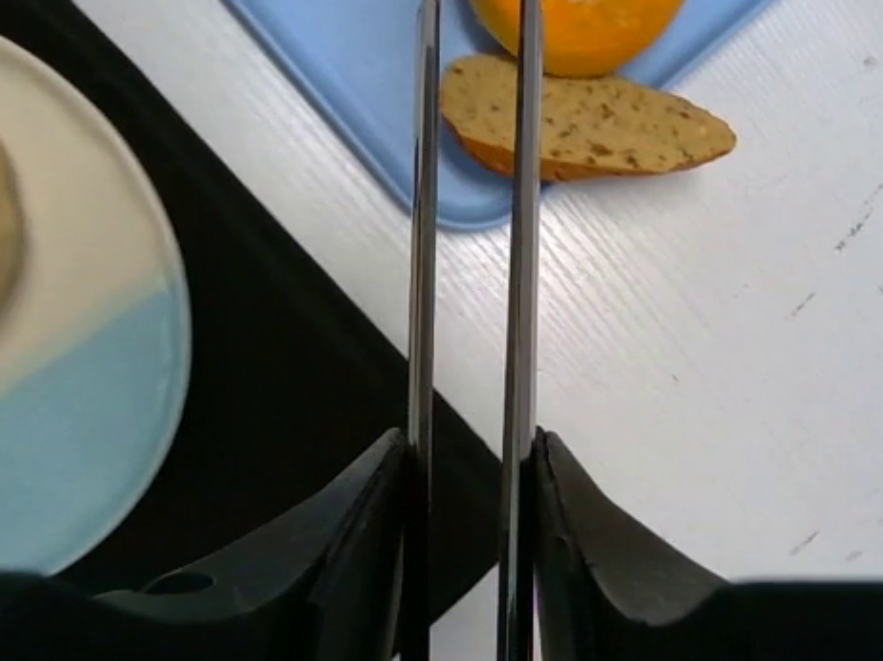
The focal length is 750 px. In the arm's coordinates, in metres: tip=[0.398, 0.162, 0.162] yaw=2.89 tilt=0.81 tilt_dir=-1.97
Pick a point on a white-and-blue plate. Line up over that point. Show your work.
White-and-blue plate: pixel (29, 459)
Spot straight below the gripper: (431, 375)
Error right in the image ≈ -0.142 m
Error up in the image ≈ -0.027 m
Image right, in the arm's axes = (cos(yaw), sin(yaw)) = (cos(2.89), sin(2.89)) = (-0.969, 0.249)
Image up, in the arm's axes = (-sin(yaw), cos(yaw)) = (-0.249, -0.969)
Move = error right × image right + error up × image up = -0.142 × (-0.969, 0.249) + (-0.027) × (-0.249, -0.969) = (0.144, -0.009) m
Goal = tip + move = (0.398, 0.162) + (0.144, -0.009) = (0.542, 0.153) m
Distance to move = √(0.144² + (-0.009)²) = 0.144 m
Already lined up (within 0.02 m)? 0.144 ≥ 0.02, so no
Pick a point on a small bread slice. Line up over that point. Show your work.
Small bread slice: pixel (610, 125)
Spot straight below the gripper: (431, 375)
Error right in the image ≈ 0.060 m
Error up in the image ≈ 0.090 m
Image right, in the arm's axes = (cos(yaw), sin(yaw)) = (cos(2.89), sin(2.89)) = (-0.969, 0.249)
Image up, in the arm's axes = (-sin(yaw), cos(yaw)) = (-0.249, -0.969)
Move = error right × image right + error up × image up = 0.060 × (-0.969, 0.249) + 0.090 × (-0.249, -0.969) = (-0.081, -0.072) m
Goal = tip + move = (0.398, 0.162) + (-0.081, -0.072) = (0.317, 0.090) m
Distance to move = √((-0.081)² + (-0.072)²) = 0.108 m
Already lined up (within 0.02 m)? 0.108 ≥ 0.02, so no
